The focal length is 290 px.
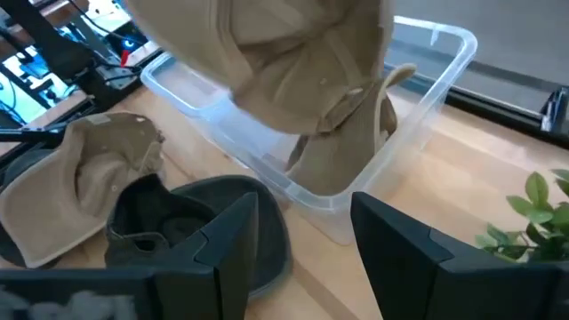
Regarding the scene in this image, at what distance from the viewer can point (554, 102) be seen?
375 mm

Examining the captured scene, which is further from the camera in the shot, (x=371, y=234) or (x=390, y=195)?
(x=390, y=195)

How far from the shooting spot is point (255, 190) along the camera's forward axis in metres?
0.377

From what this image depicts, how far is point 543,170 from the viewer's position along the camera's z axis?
1.118 feet

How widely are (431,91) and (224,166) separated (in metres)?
0.316

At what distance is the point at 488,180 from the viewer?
35.1cm

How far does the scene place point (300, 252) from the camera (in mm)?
359

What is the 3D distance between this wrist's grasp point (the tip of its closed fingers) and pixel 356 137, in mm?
212

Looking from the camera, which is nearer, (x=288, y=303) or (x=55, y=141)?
(x=288, y=303)

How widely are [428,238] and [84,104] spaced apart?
790mm

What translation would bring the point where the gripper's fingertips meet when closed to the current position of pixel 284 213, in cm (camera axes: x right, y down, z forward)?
(-1.0, 5.4, 28.6)

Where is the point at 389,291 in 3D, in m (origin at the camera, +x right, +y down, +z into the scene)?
(0.029, 0.036, 0.079)

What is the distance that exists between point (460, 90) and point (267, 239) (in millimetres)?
362

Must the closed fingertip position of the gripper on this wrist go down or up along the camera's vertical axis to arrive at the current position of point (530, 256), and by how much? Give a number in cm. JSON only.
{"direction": "down", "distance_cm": 5.7}

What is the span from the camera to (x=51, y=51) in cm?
53.5

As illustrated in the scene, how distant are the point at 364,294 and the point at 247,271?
0.275 metres

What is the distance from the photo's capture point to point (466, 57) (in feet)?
1.124

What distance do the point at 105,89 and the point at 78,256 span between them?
0.379 metres

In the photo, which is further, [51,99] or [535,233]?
[51,99]

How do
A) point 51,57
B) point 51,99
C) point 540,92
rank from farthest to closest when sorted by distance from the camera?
point 51,99, point 51,57, point 540,92

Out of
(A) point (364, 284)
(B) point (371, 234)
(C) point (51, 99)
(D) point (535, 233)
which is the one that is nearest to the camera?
(B) point (371, 234)

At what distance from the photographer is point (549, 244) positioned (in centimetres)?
21.0

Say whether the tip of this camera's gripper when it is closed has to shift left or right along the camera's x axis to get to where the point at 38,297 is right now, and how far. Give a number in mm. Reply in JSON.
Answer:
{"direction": "left", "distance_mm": 40}

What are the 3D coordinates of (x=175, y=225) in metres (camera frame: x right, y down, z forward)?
(-0.151, 0.090, 0.401)

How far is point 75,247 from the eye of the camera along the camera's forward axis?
1.464ft

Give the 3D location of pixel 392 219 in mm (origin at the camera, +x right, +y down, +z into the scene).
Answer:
(31, 17, 82)

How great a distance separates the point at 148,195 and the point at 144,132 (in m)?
0.141
